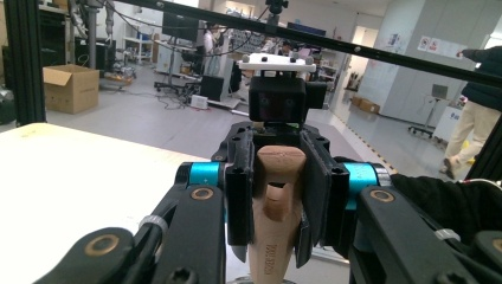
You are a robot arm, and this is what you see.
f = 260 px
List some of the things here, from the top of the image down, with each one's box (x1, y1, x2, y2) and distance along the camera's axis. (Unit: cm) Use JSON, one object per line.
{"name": "black monitor", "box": [162, 12, 204, 43], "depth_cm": 338.4}
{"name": "black office chair", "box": [181, 46, 205, 76], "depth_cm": 378.4}
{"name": "cardboard box", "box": [43, 65, 99, 114], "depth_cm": 214.9}

